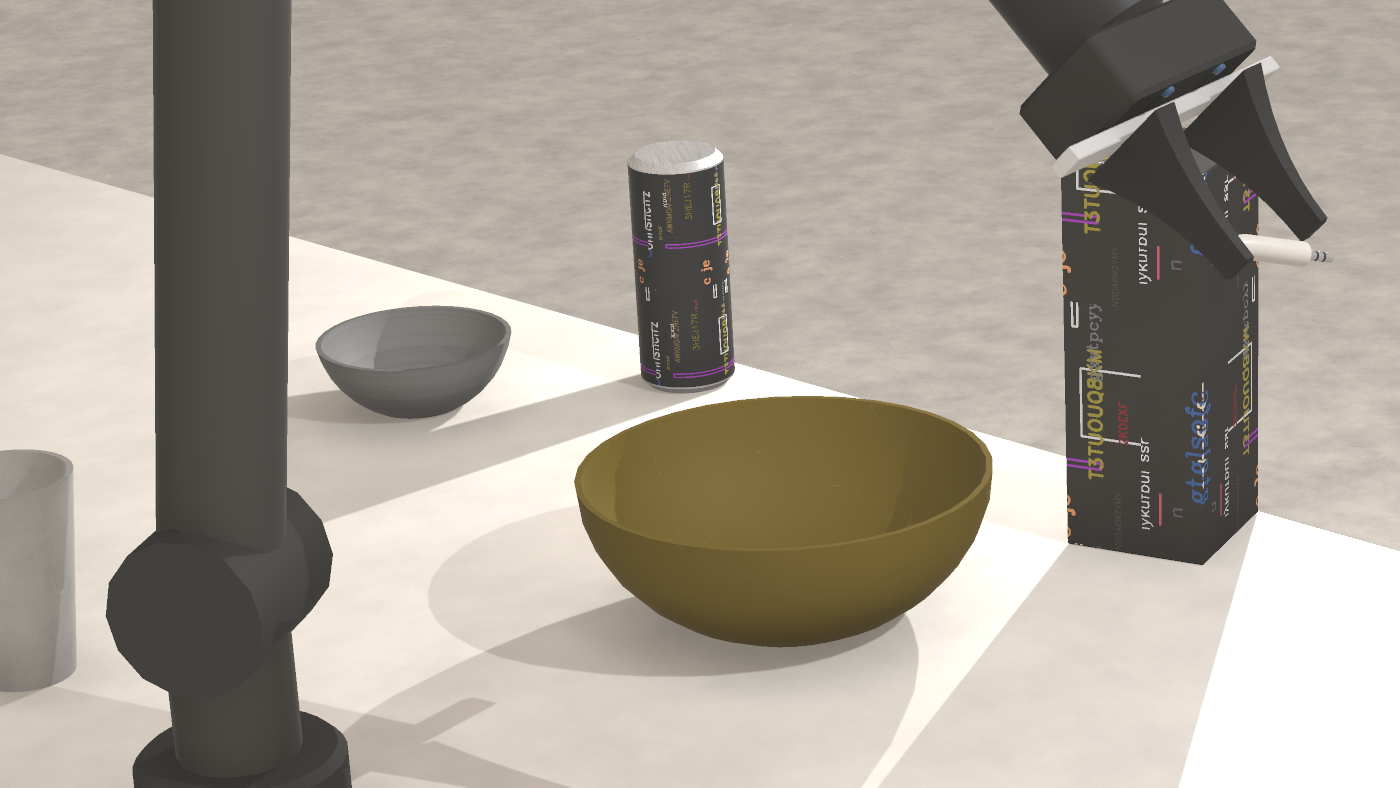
The distance between the camera and the box located at [1157, 375] comes out to 1.6 m.
Depth-wise, the bowl located at [415, 343] exceeds the plug located at [1283, 251] by 0.7 m.
The distance between the camera and the spot at pixel [518, 134] comes out to 5.2 m.
The distance between the lens and the spot at pixel [1385, 310] is 4.2 m.
The distance separating the box located at [1157, 375] and the spot at pixel [1055, 719] is roughly 0.2 m.
Of the spot at pixel [1210, 164] and the spot at pixel [624, 415], the more distant from the viewpoint is the spot at pixel [624, 415].
